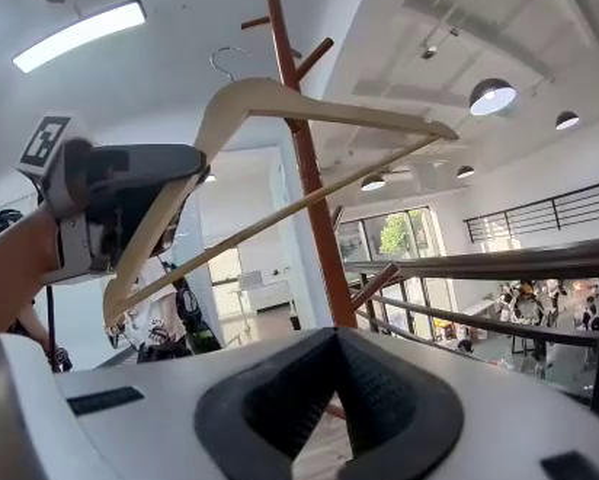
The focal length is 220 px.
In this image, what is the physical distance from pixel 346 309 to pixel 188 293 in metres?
1.48

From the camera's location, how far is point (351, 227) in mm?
5517

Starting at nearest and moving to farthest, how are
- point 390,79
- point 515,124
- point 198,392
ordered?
1. point 198,392
2. point 390,79
3. point 515,124

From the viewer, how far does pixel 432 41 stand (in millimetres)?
1622

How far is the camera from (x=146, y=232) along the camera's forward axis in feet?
0.61

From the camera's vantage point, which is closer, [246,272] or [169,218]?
[169,218]

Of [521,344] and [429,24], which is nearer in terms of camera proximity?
[429,24]

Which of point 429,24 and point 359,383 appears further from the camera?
point 429,24

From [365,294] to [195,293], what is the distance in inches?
79.80

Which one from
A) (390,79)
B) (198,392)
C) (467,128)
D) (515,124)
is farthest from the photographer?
(467,128)

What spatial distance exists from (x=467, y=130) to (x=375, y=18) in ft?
16.96

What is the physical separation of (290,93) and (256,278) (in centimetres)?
384.4

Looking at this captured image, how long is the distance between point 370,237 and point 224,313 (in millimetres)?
3847

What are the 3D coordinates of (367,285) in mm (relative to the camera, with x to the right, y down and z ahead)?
(90, 63, 285)

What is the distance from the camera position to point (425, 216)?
562.9 cm

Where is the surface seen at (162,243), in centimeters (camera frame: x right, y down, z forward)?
(-13.9, 0.5, 21.0)

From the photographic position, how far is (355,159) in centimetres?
467.7

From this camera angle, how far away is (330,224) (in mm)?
311

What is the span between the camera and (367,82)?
2.60 meters

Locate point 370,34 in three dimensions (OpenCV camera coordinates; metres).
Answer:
(0.330, -1.082, 0.828)

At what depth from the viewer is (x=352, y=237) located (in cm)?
551.6

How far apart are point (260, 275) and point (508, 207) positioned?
20.034ft

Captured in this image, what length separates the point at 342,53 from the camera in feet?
3.15
